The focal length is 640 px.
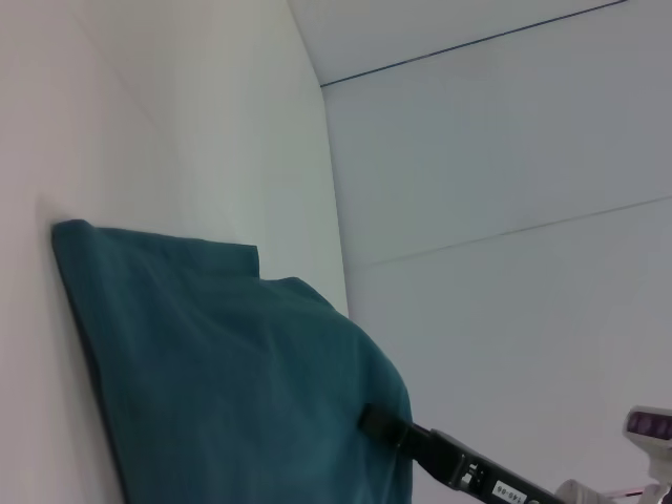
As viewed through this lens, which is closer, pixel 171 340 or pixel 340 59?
pixel 171 340

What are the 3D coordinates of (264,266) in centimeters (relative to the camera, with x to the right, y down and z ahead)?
(-5.8, 0.9, 57.1)

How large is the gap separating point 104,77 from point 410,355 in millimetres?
628

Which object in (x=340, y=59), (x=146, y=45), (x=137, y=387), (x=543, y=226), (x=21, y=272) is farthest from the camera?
(x=340, y=59)

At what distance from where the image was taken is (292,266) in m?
0.667

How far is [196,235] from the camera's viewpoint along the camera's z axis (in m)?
0.433

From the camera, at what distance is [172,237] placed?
0.387 metres

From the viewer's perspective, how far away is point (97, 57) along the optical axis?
351mm

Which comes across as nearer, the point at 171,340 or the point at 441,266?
the point at 171,340

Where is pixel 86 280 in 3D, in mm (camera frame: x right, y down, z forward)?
(-108, 11, 287)

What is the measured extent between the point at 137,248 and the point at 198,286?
66mm

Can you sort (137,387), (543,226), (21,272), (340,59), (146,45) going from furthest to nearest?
(340,59)
(543,226)
(146,45)
(137,387)
(21,272)

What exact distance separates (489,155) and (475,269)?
19.5 centimetres

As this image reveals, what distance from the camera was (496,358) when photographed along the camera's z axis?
850 mm

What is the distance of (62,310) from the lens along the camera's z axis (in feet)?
0.877

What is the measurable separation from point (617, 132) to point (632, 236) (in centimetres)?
17.5

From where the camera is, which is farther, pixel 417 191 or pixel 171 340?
pixel 417 191

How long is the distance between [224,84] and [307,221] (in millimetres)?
262

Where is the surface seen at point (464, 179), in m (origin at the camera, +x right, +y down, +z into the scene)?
(0.210, -0.119, 0.989)

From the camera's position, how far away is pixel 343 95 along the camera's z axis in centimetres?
112.6

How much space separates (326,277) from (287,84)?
0.855 ft

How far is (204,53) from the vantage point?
531 millimetres

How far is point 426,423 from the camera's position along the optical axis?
0.835m
